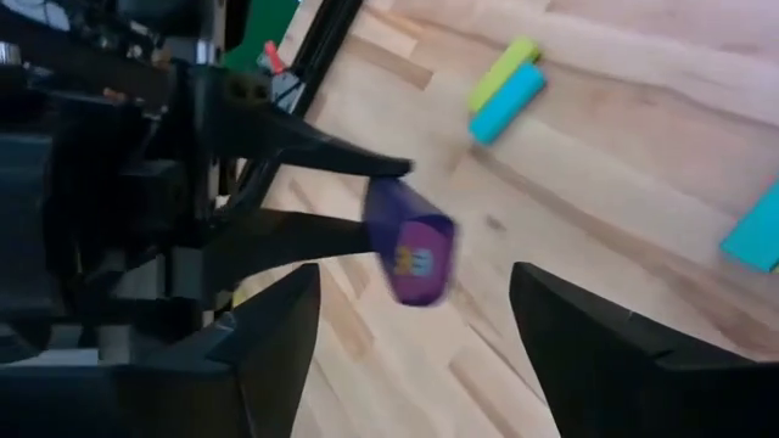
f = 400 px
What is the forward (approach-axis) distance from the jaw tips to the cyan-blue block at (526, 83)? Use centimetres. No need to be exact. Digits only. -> 26
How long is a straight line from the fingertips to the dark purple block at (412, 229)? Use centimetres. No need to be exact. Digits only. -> 2
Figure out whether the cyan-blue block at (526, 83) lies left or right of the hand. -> right
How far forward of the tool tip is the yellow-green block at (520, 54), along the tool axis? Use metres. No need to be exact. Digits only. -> 0.28
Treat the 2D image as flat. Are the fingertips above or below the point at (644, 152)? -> Below.
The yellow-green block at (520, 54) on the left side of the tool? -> No.
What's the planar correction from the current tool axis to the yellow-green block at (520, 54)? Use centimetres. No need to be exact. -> 11 right and 7 up
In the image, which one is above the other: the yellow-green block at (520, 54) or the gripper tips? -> The yellow-green block at (520, 54).
